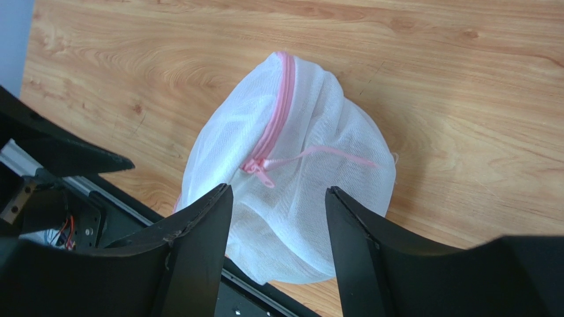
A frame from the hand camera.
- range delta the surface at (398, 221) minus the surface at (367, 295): 15.2 centimeters
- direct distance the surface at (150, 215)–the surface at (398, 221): 29.7 centimeters
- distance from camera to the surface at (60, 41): 47.2 centimeters
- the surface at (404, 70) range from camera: 22.6 centimeters
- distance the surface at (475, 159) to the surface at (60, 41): 60.7 centimeters
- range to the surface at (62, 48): 46.7 centimeters
